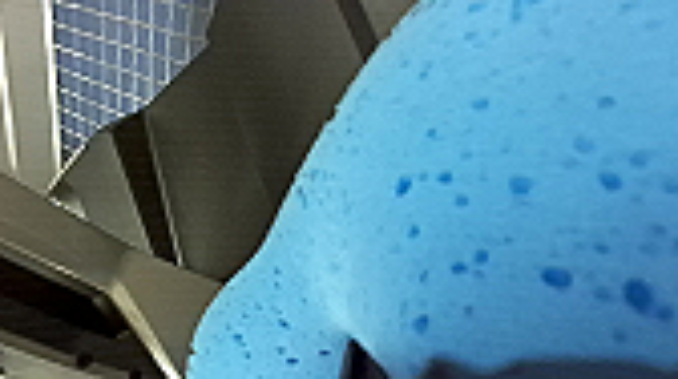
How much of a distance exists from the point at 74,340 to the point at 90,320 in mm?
31

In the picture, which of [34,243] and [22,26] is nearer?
[34,243]

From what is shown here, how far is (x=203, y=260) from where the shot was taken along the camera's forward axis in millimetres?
391

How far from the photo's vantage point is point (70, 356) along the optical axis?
0.185 metres

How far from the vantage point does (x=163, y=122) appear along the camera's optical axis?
410 millimetres

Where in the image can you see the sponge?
[486, 183]

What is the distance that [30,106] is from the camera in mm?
867

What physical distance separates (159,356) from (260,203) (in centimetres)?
16.3

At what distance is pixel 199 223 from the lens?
38.8 cm

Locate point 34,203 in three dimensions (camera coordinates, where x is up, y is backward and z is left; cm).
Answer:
(-0.6, -19.4, 16.4)

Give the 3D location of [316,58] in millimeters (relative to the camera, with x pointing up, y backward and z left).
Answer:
(96, -251, 9)

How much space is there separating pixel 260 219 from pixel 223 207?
0.050 meters

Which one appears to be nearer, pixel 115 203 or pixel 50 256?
pixel 50 256

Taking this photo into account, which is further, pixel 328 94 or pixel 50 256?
pixel 328 94

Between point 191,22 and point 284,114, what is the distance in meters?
0.480

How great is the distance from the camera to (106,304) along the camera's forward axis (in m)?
0.216

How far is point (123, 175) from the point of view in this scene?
0.401 meters

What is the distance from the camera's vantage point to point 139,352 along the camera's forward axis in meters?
0.206
